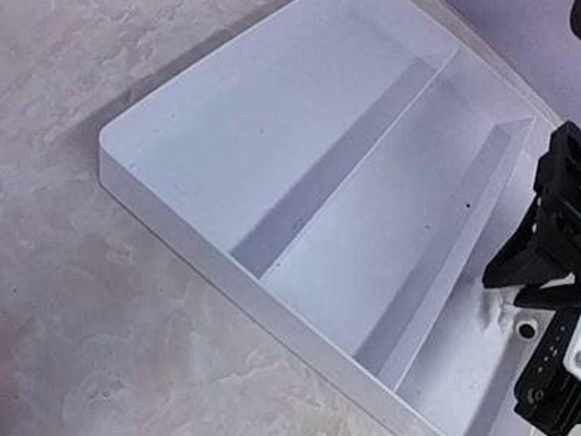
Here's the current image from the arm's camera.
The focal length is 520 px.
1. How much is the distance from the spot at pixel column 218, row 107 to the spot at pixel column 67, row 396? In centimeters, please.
Just about 18.5 cm.
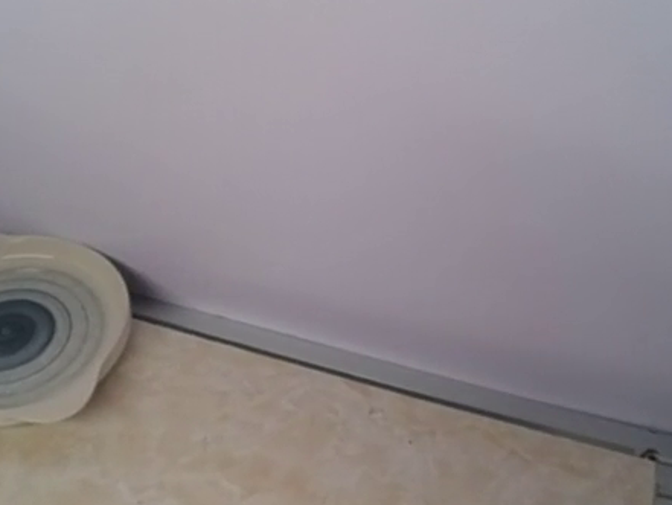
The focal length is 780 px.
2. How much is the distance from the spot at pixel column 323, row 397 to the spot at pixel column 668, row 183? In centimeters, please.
Just about 26.9 cm.
